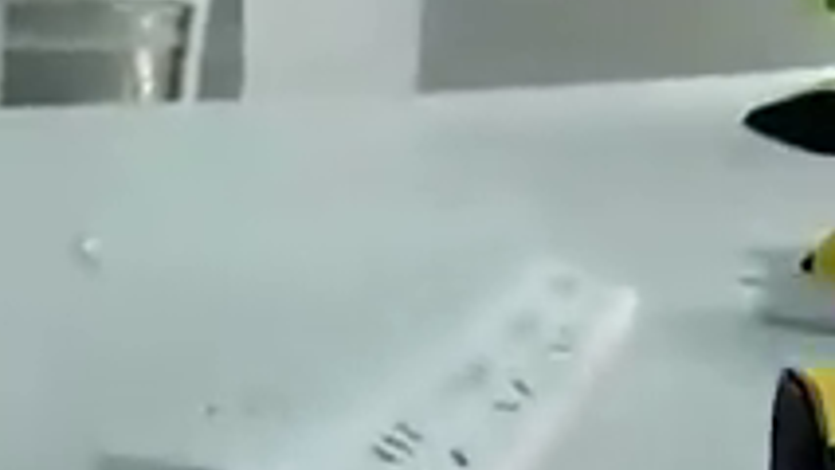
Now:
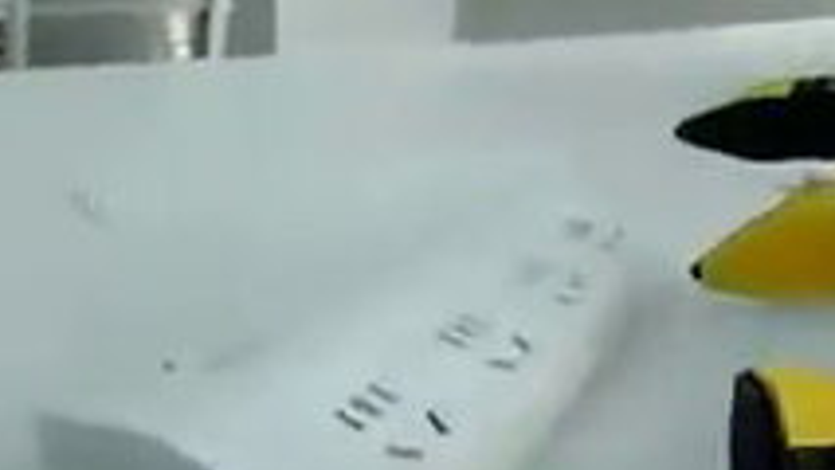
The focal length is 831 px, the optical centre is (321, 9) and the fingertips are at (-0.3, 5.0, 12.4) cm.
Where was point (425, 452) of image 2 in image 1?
out of view
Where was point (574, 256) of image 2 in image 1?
[561, 309]
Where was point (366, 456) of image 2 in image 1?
out of view
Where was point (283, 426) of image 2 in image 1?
[326, 460]
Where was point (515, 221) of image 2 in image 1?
[508, 273]
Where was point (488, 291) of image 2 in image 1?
[487, 340]
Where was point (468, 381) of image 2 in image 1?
[479, 421]
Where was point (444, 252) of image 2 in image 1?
[444, 303]
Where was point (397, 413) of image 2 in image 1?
[423, 449]
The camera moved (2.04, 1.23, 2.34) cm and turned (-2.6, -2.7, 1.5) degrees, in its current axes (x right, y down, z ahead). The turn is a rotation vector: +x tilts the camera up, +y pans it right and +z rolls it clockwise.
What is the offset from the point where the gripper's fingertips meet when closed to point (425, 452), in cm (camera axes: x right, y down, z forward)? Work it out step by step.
In image 1: out of view, so can't triangulate
Depth ≈ 15.2 cm
Right of the camera ≈ 2.1 cm
Down from the camera ≈ 9.1 cm
Offset = (right, down, depth) − fingertips = (2.1, 9.1, 15.2) − (-0.3, 5.0, 12.4) = (2.4, 4.1, 2.8) cm
If I closed now, would that point be between the fingertips? no
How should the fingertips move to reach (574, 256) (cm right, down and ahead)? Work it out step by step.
In image 1: (561, 309)
Lens distortion: too large to triangulate
Depth ≈ 24.7 cm
Right of the camera ≈ 8.0 cm
Down from the camera ≈ 7.9 cm
Offset = (right, down, depth) − fingertips = (8.0, 7.9, 24.7) − (-0.3, 5.0, 12.4) = (8.3, 2.9, 12.3) cm
If I closed now, would that point be between the fingertips? no
